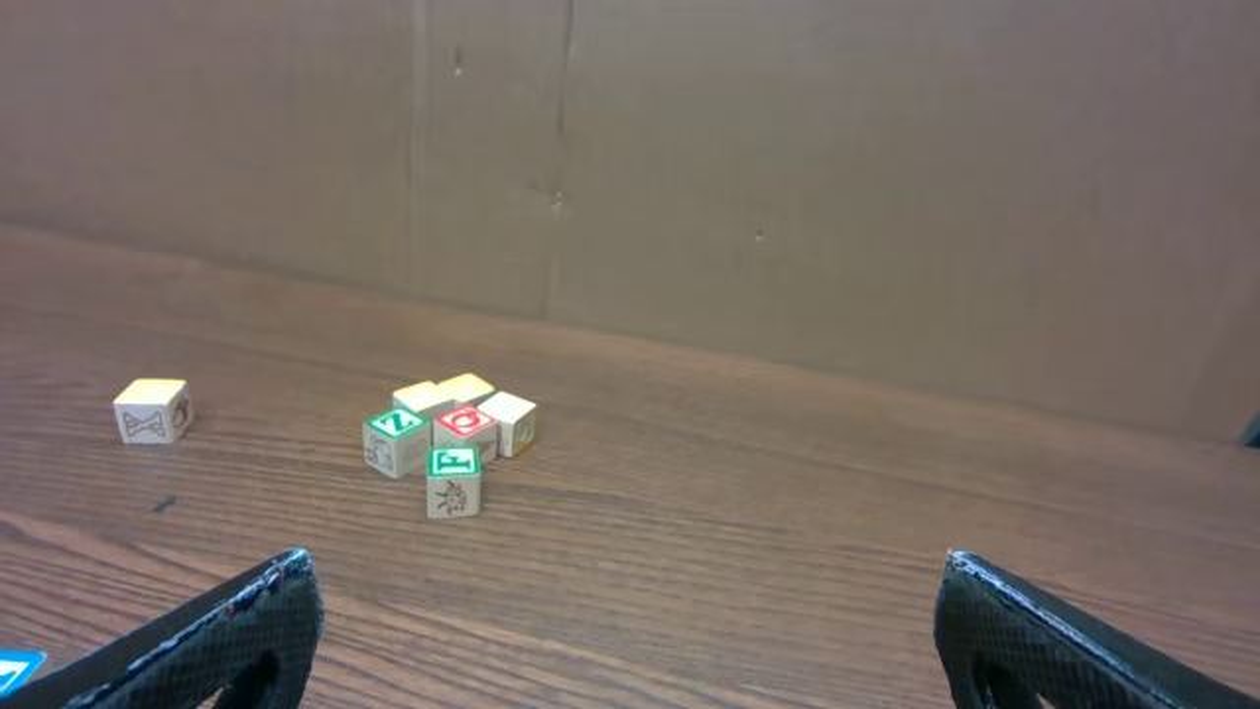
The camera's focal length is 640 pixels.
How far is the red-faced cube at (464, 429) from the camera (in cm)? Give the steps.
Physical span: about 4.2 cm
Edge pixels: (436, 420), (497, 441)
Span in the image = sqrt((497 - 436)^2 + (441 - 420)^2) = 65 px
Distance from the camera = focal length * physical span / span in the image = 640 * 4.2 / 65 = 41.4 cm
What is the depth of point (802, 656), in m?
0.31
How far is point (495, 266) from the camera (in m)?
0.65
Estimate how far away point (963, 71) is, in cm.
50.9
